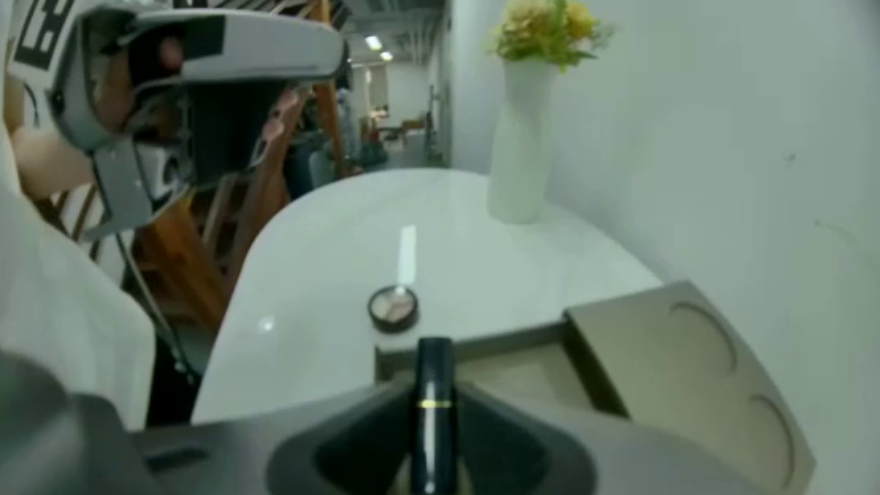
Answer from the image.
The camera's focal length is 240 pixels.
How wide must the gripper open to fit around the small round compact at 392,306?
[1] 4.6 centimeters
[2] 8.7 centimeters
1
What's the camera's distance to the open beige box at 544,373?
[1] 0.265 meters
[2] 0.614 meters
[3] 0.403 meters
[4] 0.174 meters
4
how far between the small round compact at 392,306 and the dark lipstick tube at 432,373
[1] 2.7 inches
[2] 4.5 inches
2
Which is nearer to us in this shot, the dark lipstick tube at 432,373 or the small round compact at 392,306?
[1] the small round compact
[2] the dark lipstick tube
2
